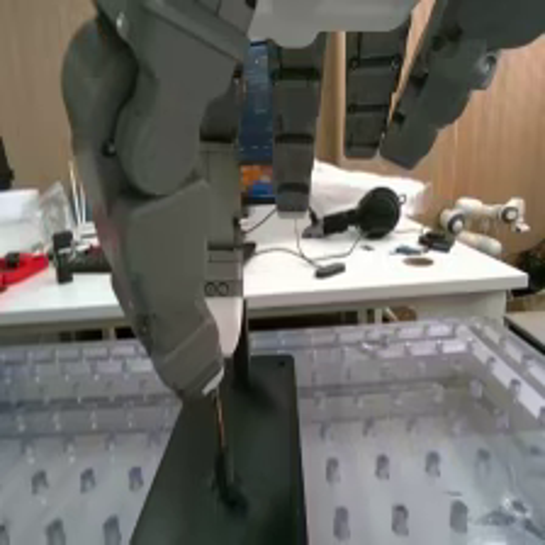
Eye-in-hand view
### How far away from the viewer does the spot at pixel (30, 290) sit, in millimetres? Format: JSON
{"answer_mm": 673}

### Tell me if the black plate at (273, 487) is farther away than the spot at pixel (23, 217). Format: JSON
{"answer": false}

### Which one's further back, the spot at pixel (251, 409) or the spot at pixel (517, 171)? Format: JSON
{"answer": "spot at pixel (517, 171)"}

